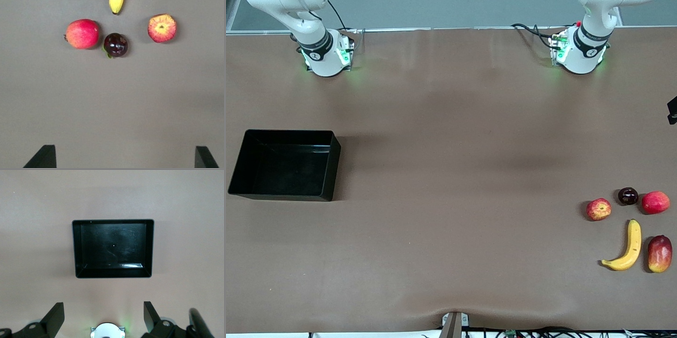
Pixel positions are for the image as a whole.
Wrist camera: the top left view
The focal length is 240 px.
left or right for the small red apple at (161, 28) Going by the photo, right.
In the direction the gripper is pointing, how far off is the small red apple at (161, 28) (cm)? About 39.3 cm.
